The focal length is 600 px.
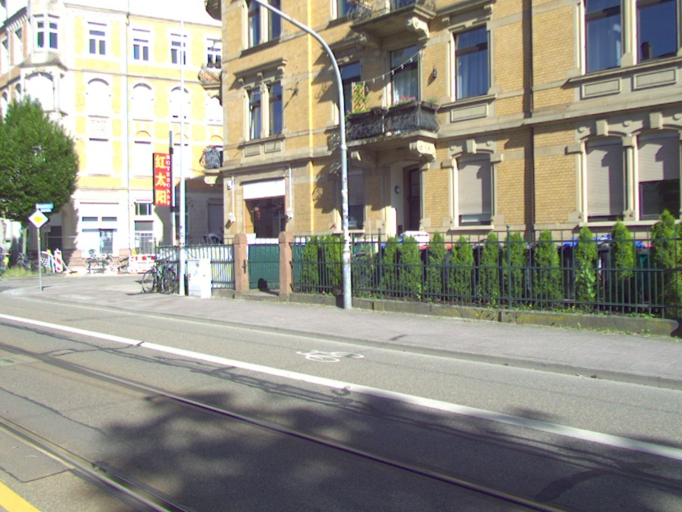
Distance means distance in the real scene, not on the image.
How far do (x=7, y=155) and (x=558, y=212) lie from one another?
89.6ft

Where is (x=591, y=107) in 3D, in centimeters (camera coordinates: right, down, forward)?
(620, -358, 1522)

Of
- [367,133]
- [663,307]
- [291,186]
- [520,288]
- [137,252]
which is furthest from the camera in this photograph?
[137,252]

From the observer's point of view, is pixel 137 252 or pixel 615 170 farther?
pixel 137 252

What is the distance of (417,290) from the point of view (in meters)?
12.2

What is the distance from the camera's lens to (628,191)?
48.5ft

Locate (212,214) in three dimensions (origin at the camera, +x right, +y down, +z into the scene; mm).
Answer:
(-9199, -2888, 42409)

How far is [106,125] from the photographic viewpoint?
38.6 metres

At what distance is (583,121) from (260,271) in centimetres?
897

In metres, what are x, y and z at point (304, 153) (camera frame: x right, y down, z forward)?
(-1.35, -3.62, 21.63)

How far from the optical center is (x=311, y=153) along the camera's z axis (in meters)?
21.5

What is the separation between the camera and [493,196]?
1718cm

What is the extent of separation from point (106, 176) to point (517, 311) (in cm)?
3440

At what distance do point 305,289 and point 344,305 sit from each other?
127 centimetres

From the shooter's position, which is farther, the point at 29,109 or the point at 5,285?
the point at 29,109

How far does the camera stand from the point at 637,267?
975 cm

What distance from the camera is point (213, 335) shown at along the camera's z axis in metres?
10.5

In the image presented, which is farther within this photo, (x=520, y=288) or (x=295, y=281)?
(x=295, y=281)

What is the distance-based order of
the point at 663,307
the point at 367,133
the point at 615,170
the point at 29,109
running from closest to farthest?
1. the point at 663,307
2. the point at 615,170
3. the point at 367,133
4. the point at 29,109

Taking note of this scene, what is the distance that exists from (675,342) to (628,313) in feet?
3.43

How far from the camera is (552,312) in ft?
34.1

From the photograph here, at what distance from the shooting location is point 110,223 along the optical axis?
129 feet

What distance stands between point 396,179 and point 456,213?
295 cm
